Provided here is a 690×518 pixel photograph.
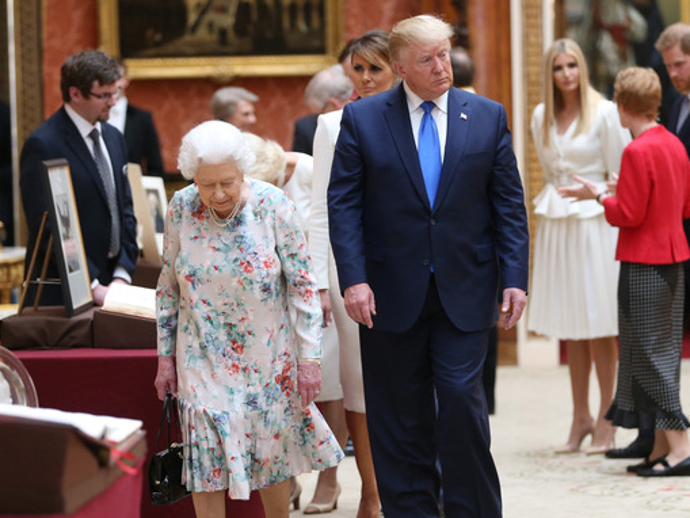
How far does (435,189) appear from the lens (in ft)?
29.6

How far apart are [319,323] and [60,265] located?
1426mm

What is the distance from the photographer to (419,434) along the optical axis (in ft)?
30.3

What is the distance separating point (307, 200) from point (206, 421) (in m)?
2.90

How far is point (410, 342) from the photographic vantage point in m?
9.06

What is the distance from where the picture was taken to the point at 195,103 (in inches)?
916

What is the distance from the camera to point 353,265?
8.89 meters

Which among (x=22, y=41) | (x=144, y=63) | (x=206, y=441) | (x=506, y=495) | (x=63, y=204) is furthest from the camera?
(x=144, y=63)

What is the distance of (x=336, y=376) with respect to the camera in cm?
1079

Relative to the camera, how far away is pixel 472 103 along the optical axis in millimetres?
9143

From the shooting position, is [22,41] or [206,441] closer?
[206,441]

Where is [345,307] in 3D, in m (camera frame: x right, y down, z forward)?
(0.00, 0.17, 9.60)

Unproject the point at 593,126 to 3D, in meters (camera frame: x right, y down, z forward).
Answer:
(1.23, -0.66, 13.56)

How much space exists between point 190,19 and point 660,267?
11.3 metres

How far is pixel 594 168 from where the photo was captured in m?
13.6

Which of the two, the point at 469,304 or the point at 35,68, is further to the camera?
the point at 35,68

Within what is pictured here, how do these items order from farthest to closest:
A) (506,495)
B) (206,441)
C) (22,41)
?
(22,41), (506,495), (206,441)

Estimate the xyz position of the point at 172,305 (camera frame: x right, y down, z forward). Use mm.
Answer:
(-553, 150, 8763)

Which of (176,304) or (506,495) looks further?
(506,495)

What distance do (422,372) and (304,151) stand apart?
6197mm

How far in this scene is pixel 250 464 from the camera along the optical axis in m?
8.62

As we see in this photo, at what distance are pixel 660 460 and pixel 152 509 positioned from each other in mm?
3378

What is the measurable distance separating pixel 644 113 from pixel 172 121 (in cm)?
1143
